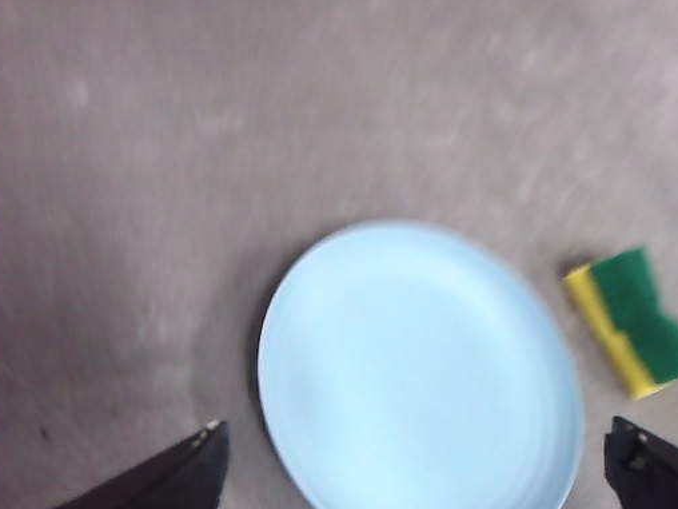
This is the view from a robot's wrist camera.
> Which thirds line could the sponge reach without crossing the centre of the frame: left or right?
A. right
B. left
A.
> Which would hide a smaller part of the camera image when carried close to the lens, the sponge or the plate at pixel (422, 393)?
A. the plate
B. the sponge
B.
